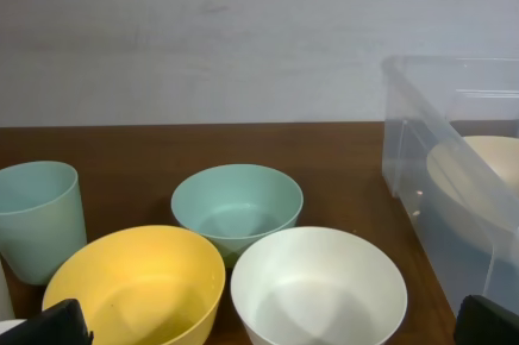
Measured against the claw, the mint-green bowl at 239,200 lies left.
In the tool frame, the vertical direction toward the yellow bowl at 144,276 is down.
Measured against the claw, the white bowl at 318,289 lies right.
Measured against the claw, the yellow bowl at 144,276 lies left.
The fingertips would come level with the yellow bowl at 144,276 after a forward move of 183mm.
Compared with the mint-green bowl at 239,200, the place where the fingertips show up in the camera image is lower.
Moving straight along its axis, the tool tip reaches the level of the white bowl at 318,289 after 176mm.
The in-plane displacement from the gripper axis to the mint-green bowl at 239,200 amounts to 39mm to the left and 129mm down.
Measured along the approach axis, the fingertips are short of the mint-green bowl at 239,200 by 294mm.
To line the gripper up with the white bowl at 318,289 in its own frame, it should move 35mm to the right and 147mm down.
